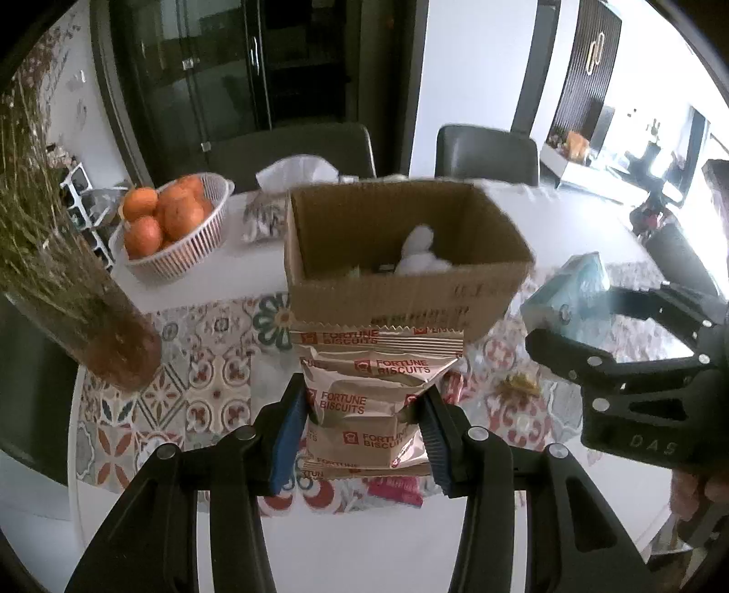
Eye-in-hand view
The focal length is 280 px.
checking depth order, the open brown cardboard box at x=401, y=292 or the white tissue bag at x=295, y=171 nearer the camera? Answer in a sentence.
It's the open brown cardboard box.
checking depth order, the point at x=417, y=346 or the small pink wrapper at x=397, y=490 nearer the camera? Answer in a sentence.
It's the point at x=417, y=346.
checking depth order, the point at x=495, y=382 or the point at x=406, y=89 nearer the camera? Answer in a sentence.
It's the point at x=495, y=382.
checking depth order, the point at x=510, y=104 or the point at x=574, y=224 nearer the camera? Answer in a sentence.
It's the point at x=574, y=224.
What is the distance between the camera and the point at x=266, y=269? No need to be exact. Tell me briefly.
418 millimetres, roughly.
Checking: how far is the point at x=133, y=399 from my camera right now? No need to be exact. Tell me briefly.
Close to 286 millimetres.
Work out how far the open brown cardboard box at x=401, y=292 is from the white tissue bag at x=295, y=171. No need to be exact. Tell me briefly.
Looks like 316 millimetres.
